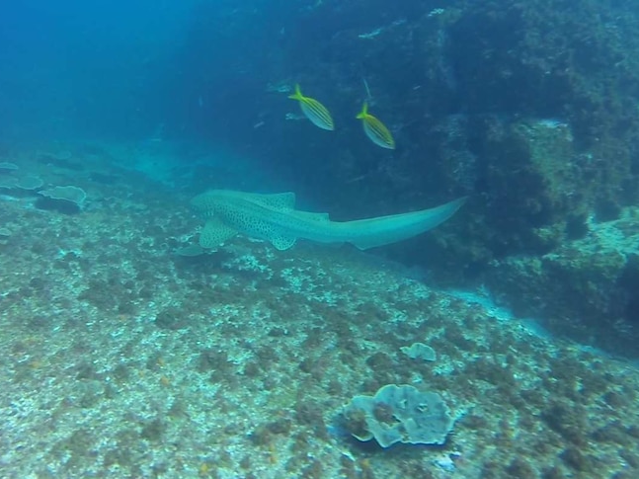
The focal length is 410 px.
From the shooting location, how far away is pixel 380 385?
19.9 feet

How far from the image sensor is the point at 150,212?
39.0ft

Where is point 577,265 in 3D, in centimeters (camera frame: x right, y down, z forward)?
(496, 50, 836)

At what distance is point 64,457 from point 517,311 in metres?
8.19

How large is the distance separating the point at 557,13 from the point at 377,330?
8676mm

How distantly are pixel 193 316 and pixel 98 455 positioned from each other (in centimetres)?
291

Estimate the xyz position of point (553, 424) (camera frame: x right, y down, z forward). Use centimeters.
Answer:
(310, 247, 572)

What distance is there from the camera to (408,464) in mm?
4903

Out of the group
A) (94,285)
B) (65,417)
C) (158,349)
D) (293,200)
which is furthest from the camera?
(293,200)

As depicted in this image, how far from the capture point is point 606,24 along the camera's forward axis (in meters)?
10.8

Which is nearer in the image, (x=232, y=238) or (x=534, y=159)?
(x=534, y=159)

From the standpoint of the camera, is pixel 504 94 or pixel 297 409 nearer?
pixel 297 409

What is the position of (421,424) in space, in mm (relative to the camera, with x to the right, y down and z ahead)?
(1277, 2355, 5310)

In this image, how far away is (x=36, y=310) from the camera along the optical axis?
6607 millimetres

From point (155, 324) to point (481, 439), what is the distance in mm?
5181

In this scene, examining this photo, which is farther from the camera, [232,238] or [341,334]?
[232,238]

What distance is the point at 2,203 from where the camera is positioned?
10.8 meters

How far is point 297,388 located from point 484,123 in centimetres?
723

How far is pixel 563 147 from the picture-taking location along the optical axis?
9.04m

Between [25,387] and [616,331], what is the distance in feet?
31.6

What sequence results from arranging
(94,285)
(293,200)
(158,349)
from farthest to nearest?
(293,200)
(94,285)
(158,349)

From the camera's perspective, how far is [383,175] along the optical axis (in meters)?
11.0

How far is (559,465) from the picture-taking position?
5.10m
